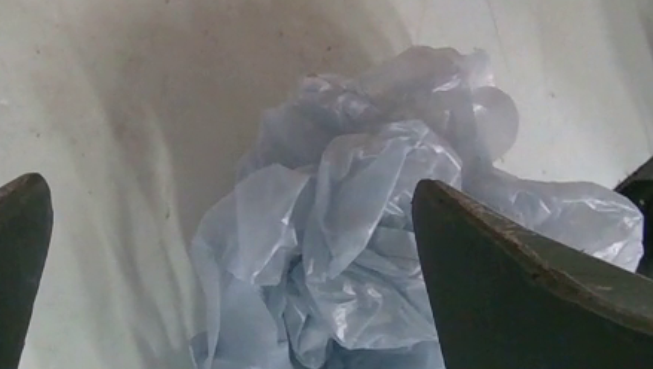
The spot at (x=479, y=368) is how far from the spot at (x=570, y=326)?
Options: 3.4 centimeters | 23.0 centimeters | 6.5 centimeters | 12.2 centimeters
3.4 centimeters
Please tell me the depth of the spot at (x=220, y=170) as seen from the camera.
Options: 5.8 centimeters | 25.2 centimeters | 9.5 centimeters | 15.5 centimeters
25.2 centimeters
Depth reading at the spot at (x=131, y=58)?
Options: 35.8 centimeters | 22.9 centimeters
22.9 centimeters
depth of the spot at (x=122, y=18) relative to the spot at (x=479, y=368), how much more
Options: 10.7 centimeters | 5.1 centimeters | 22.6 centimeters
10.7 centimeters
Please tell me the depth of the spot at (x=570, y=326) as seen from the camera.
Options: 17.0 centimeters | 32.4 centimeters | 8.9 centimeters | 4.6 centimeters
8.9 centimeters
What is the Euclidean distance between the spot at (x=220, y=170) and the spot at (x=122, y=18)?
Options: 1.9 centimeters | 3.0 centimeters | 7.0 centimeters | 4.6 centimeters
7.0 centimeters
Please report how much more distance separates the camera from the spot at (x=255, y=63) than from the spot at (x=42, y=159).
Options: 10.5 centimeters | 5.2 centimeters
5.2 centimeters
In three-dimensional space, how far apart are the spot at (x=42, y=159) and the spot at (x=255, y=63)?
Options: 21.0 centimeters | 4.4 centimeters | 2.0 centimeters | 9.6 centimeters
9.6 centimeters
